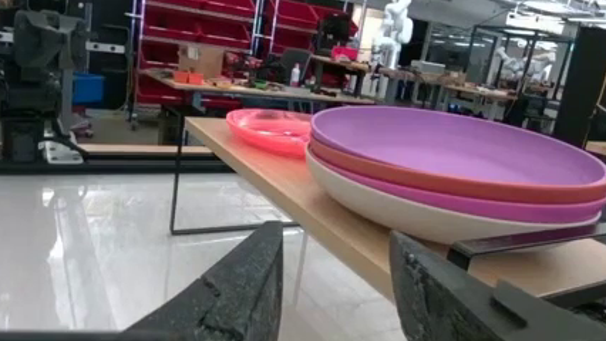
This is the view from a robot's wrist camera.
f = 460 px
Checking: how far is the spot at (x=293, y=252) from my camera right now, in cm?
Roughly 55.8 cm from the viewpoint.
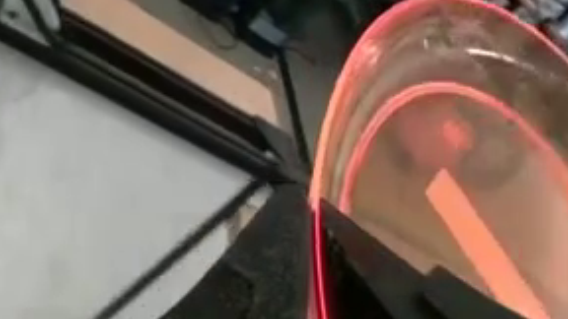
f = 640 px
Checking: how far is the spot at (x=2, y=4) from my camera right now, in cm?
Roughly 48.9 cm from the viewpoint.
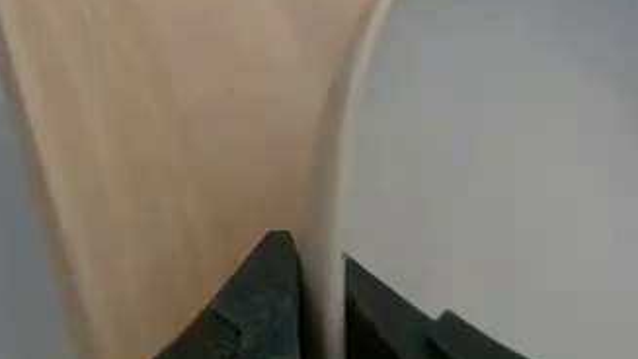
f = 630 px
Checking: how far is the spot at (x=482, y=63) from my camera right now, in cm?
Roughly 15.7 cm from the viewpoint.
